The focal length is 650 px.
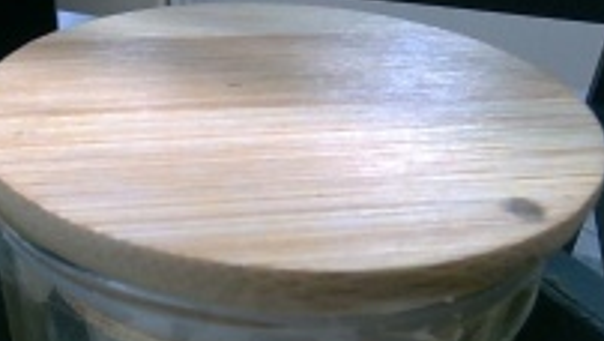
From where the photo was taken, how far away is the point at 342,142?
6.9 centimetres

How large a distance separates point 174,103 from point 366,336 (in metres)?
0.034

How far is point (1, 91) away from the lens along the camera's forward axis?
0.071 m

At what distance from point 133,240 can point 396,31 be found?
6.2 centimetres

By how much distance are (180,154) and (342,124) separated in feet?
0.061

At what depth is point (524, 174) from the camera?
0.067 metres

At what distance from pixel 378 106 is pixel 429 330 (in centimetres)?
2.9

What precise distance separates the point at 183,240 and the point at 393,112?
0.034 metres

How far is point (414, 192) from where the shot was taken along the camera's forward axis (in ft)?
0.202

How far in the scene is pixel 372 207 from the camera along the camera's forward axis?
59mm

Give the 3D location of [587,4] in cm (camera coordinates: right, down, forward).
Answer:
(7.7, -4.5, 20.0)

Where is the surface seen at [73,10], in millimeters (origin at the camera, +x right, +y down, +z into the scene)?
(-616, -435, 1710)

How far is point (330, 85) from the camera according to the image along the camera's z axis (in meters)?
0.081

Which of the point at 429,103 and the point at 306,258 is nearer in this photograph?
the point at 306,258

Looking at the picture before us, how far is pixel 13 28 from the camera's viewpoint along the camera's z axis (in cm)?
123.4

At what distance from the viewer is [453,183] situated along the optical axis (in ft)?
0.209

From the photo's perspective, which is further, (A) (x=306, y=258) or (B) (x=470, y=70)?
(B) (x=470, y=70)

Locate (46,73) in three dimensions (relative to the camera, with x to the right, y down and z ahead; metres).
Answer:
(-0.031, -0.012, 0.077)

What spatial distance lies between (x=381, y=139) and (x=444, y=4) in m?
0.151

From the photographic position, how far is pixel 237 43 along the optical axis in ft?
0.296

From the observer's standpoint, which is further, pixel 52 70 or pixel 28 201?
pixel 52 70
